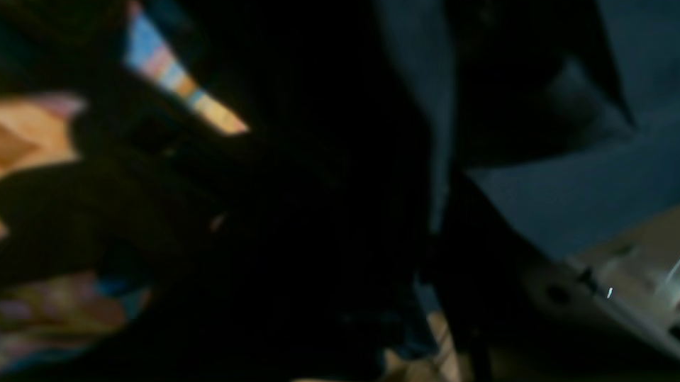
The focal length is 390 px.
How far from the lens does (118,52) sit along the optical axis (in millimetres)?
77

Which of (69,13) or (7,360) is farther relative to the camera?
(7,360)

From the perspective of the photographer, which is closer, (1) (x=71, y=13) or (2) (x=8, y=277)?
(1) (x=71, y=13)

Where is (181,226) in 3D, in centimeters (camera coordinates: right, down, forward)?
(-4.0, 0.9, 10.4)

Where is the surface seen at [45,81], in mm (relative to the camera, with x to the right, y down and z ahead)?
(-53, -20, 76)

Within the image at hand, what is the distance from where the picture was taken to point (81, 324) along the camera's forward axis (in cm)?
11.2

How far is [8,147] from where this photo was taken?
3.18 inches

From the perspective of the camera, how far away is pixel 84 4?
0.233 ft

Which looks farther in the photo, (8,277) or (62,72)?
(8,277)

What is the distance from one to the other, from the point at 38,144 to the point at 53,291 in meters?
0.041

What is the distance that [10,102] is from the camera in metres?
0.076

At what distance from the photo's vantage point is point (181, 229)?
0.105m

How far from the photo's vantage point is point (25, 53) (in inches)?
2.85

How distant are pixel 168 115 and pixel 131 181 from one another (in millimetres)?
18

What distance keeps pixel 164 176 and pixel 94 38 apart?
0.033m

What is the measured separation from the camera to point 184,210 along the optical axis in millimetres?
102

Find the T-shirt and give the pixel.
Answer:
(671, 53)
